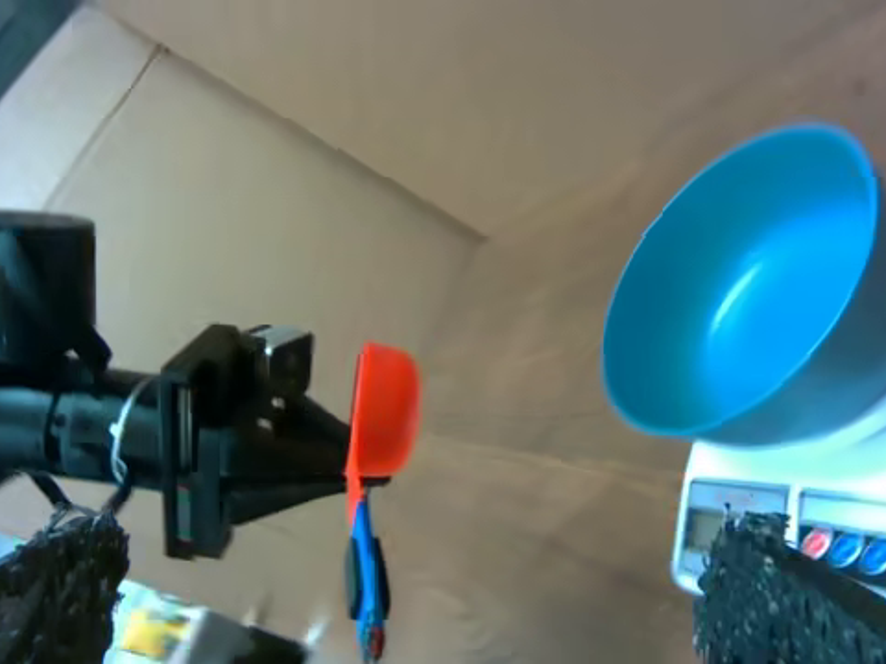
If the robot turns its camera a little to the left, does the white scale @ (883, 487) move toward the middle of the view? No.
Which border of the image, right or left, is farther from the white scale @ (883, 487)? Left.
